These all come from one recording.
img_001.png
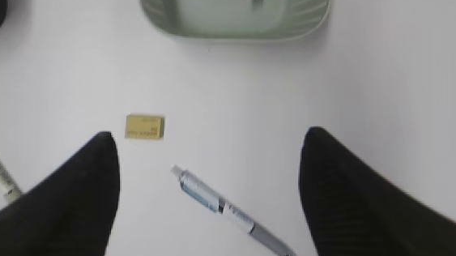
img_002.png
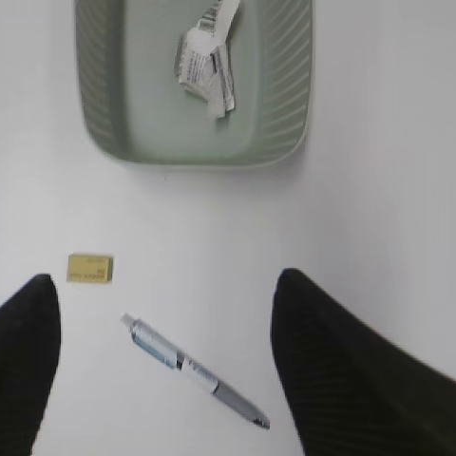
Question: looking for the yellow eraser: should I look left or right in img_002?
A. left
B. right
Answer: A

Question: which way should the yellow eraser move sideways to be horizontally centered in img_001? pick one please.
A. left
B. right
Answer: B

